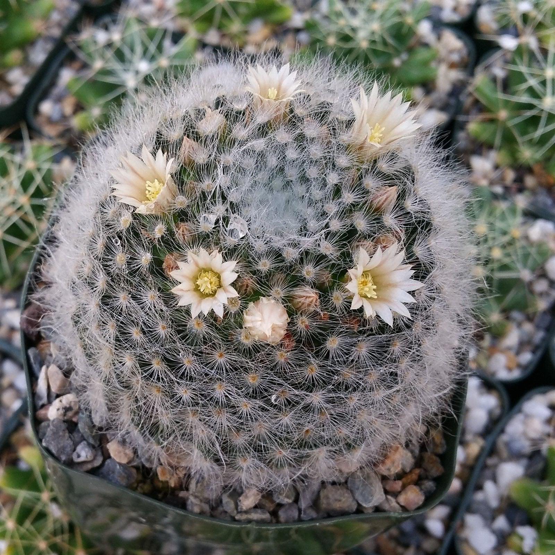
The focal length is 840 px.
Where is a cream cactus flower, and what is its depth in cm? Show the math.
Pixel: (382, 284)
Endpoints: (378, 247), (386, 322)
Apparent size = √((386 - 378)² + (322 - 247)²) = 75 px
Actual size ≈ 1.2 cm
Depth = focal length · actual size / apparent size = 840 · 1.2 / 75 = 13.4 cm
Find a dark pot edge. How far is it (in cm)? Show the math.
Pixel: (303, 524)
Endpoints: (30, 397), (446, 491)
Apparent size = √((446 - 30)² + (491 - 397)²) = 426 px
Actual size ≈ 8.1 cm
Depth = focal length · actual size / apparent size = 840 · 8.1 / 426 = 16.0 cm
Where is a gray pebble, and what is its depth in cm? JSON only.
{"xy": [59, 441], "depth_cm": 15.8}
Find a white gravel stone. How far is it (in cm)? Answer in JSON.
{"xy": [507, 475], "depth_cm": 19.4}
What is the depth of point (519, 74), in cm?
21.5
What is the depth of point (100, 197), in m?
0.151
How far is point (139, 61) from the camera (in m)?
0.216
